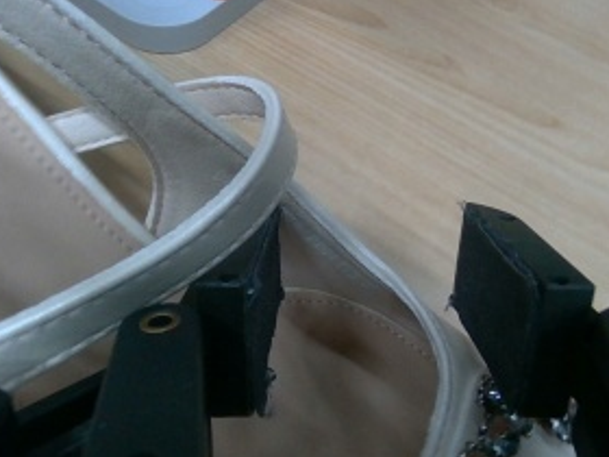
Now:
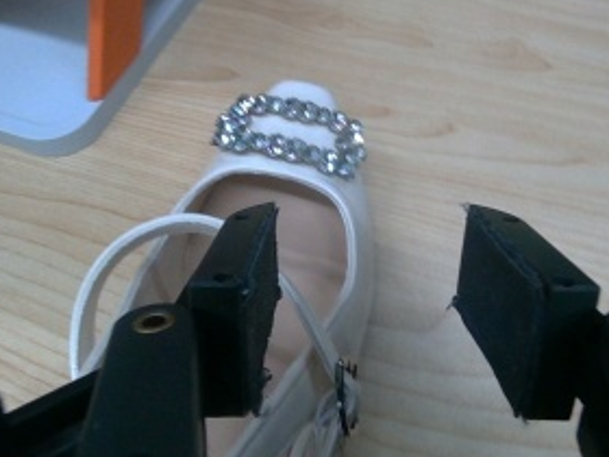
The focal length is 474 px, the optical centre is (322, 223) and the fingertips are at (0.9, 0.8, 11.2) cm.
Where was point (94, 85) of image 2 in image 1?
out of view
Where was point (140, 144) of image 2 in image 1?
[251, 68]
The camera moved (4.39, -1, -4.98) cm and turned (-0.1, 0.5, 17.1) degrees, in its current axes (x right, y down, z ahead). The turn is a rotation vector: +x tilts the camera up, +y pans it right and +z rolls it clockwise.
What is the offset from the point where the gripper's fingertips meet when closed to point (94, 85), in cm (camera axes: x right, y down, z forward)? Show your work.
In image 1: out of view, so can't triangulate
Estimated depth: about 21.8 cm
Right of the camera = (x - centre x) * depth / focal length = (94 - 322) * 21.8 / 474 = -10.5 cm
Down from the camera = (y - centre y) * depth / focal length = (85 - 223) * 21.8 / 474 = -6.3 cm
From the fingertips = (right, down, depth) - fingertips = (-10.5, -6.3, 21.8) - (0.9, 0.8, 11.2) = (-11.4, -7.1, 10.6) cm
Would closing now pinch that exact spot? no
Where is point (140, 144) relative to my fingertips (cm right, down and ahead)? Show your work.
In image 1: (251, 68)
Lens distortion: small
Corrected for the turn = (251, 68) rotated by (0.1, -0.5, -17.1) degrees = (204, 95)
Shift in x = 204 - 140 = 64 px
Pixels from centre = 204 - 322 = -118 px
Depth = (focal length * move right - pixels from centre * move ahead) / shift = (474 * 4.39 - (-118) * (-4.98)) / 64 = (2080.86 - 587.64) / 64 = 1493.22 / 64 = 23.3 cm
Right of the camera = (x - centre x) * depth / focal length = (140 - 322) * 23.3 / 474 = -8.9 cm
Down from the camera = (y - centre y) * depth / focal length = (144 - 223) * 23.3 / 474 = -3.9 cm
From the fingertips = (right, down, depth) - fingertips = (-8.9, -3.9, 23.3) - (0.9, 0.8, 11.2) = (-9.8, -4.7, 12.1) cm
Would closing now pinch that exact spot? no
